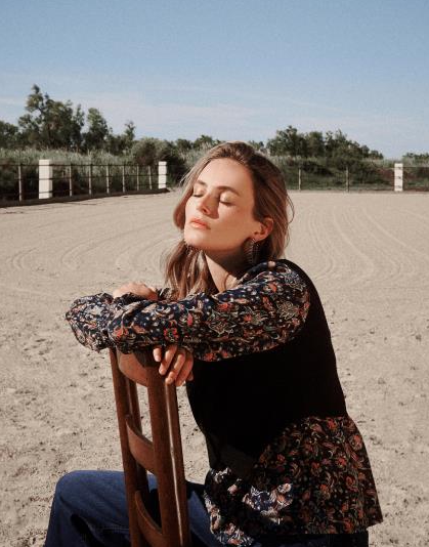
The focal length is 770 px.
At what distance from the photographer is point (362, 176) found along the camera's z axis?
4403 centimetres

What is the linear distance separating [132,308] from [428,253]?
10.7 metres

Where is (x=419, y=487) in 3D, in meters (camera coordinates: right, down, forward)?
(0.93, 0.97, 3.46)

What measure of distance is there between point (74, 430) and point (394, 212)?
58.3 feet

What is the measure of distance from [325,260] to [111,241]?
166 inches

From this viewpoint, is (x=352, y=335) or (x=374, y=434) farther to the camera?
(x=352, y=335)

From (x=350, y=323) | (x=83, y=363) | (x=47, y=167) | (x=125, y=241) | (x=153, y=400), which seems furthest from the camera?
(x=47, y=167)

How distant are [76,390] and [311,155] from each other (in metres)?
59.0

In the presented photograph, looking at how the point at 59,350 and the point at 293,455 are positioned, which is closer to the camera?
the point at 293,455

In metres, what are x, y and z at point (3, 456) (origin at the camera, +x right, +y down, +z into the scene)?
(-1.05, 0.91, 3.74)

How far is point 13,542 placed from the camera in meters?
2.91

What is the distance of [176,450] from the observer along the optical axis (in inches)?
52.8

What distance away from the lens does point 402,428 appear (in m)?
4.22

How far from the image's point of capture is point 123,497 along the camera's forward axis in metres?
1.79

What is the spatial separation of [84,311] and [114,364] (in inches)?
6.6

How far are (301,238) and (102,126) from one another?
215 feet

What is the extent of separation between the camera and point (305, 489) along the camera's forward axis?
4.83ft

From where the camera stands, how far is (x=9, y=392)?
479cm

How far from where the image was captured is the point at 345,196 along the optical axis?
3141 centimetres

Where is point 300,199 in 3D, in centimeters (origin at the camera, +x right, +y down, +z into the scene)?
(316, -273, 2838)

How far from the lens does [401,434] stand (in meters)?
4.12

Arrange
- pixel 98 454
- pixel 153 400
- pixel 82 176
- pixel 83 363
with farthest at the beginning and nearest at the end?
pixel 82 176
pixel 83 363
pixel 98 454
pixel 153 400
